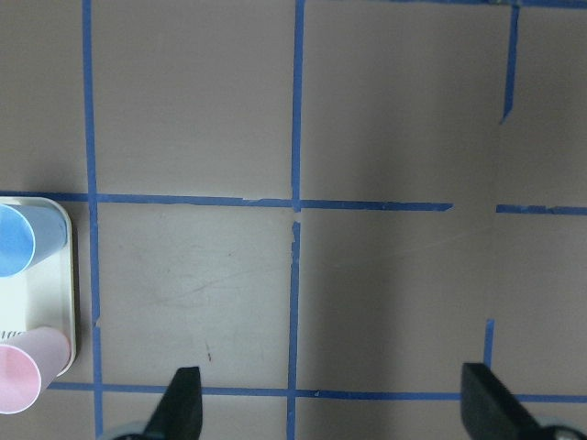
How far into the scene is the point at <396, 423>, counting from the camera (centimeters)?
53.4 cm

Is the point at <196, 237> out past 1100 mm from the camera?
no

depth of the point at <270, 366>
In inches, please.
20.6 in

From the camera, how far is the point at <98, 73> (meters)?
0.483 m

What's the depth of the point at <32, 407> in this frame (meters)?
0.530 m

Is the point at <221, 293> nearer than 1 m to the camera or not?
yes

